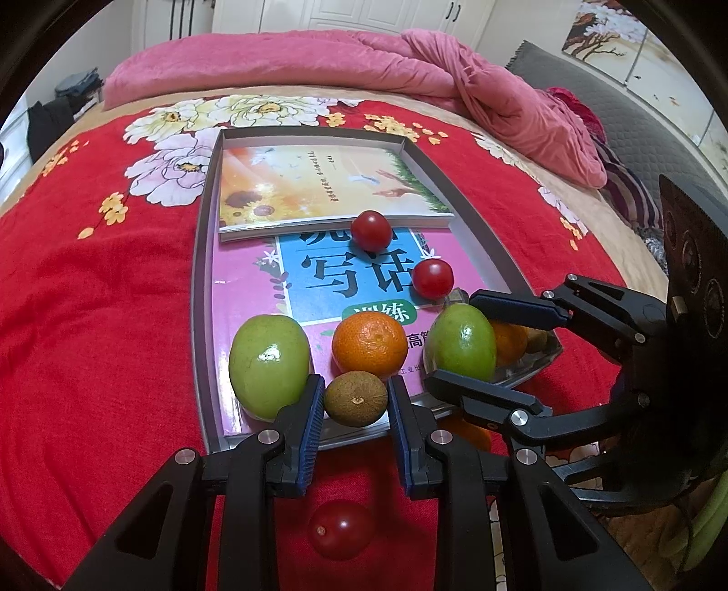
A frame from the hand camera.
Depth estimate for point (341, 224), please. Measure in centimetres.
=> Looks like 20.6cm.
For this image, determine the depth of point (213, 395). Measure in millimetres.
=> Its depth is about 119mm.
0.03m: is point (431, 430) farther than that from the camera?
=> yes
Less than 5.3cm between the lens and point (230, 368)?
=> no
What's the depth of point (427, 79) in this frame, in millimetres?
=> Close to 529mm.
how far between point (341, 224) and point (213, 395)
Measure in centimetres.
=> Somewhere around 14.9cm.
